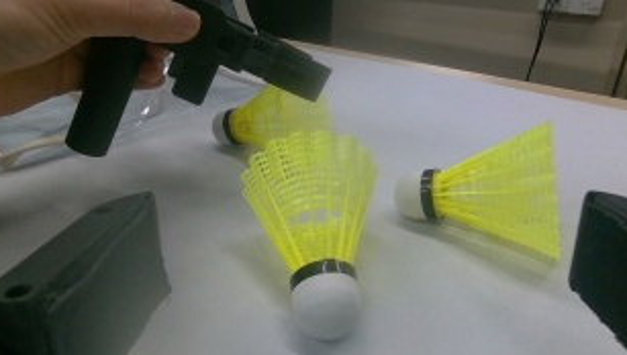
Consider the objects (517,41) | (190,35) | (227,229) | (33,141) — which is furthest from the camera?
(517,41)

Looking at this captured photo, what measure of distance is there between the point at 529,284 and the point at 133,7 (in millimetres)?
216

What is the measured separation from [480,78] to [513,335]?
43.1cm

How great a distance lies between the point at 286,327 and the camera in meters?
0.177

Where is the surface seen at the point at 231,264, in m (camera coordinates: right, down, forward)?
(-0.038, 0.041, 0.212)

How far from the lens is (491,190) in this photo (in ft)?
0.653

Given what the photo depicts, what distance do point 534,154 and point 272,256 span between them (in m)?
0.129

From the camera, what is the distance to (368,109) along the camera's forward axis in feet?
1.285

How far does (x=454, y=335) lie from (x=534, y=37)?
1.369m

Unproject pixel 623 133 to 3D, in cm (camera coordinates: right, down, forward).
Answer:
(23.8, -3.4, 33.1)

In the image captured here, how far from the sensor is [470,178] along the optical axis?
0.693ft

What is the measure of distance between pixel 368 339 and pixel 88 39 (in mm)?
204

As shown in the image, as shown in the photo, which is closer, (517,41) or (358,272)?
(358,272)

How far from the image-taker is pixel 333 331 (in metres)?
0.162

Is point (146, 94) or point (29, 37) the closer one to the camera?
point (29, 37)

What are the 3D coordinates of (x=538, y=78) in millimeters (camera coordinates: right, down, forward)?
(694, -306, 1346)

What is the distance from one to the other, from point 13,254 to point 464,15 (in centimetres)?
144.9

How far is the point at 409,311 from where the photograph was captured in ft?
0.597

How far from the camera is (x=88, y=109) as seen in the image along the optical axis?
0.242 meters

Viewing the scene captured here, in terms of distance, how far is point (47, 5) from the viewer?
187 mm

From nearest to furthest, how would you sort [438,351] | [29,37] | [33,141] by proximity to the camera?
[438,351]
[29,37]
[33,141]

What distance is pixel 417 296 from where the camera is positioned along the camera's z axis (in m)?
0.189

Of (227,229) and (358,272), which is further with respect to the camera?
(227,229)
